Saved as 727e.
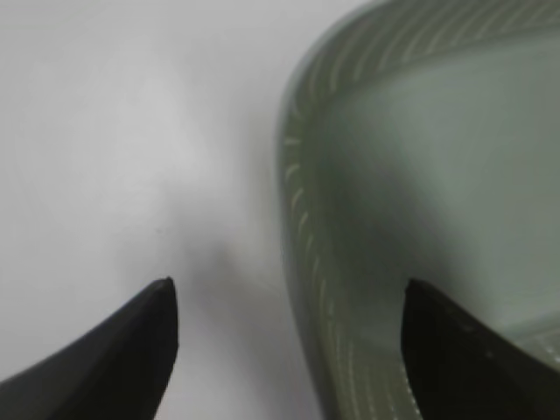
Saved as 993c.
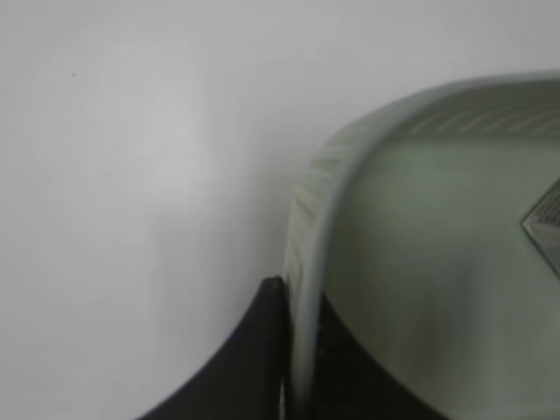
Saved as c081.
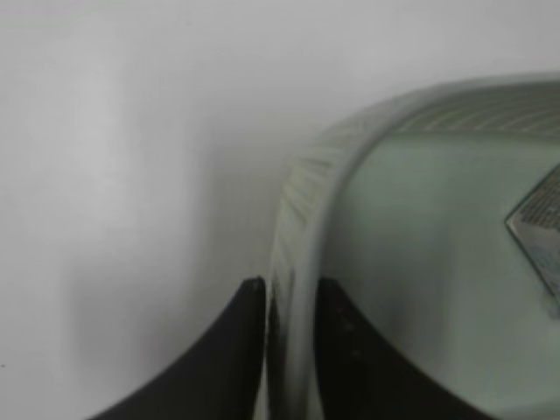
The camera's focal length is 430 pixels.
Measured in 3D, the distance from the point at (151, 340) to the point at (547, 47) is 0.21 m.
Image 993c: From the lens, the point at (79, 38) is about 0.21 m away.
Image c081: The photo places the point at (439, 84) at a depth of 0.18 m.
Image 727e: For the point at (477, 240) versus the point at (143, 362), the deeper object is the point at (477, 240).
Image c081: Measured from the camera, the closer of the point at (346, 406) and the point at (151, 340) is the point at (346, 406).
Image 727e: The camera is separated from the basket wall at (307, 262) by 0.19 m.
